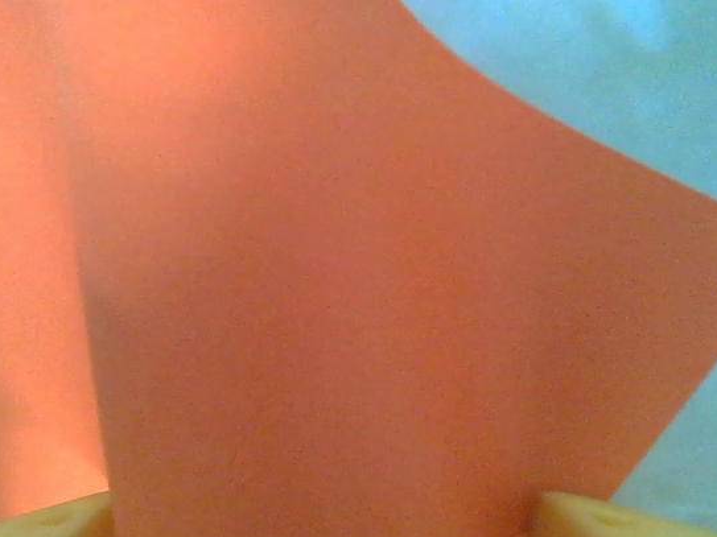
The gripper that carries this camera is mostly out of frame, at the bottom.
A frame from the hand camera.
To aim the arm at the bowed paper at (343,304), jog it zero centimetres to the right and four centimetres up.
